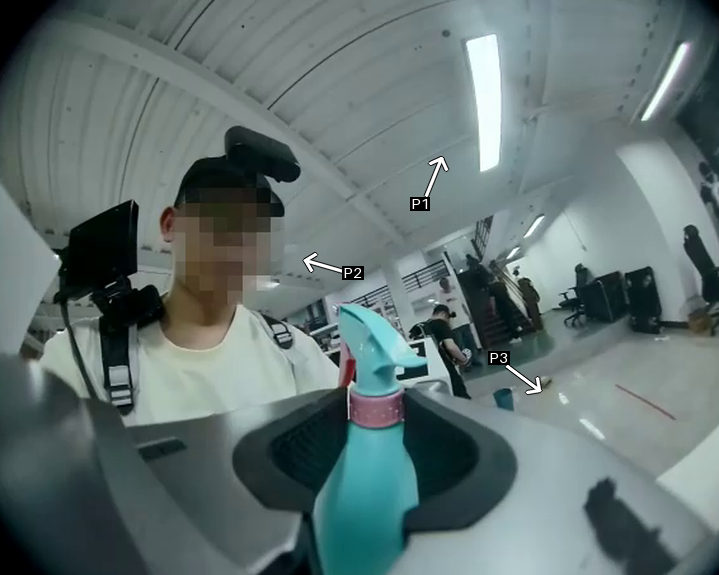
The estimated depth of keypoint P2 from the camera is 3.16 m.
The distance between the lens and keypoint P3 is 1.78 m.
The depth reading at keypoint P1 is 1.84 m.
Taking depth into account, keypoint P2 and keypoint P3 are 4.09 m apart.
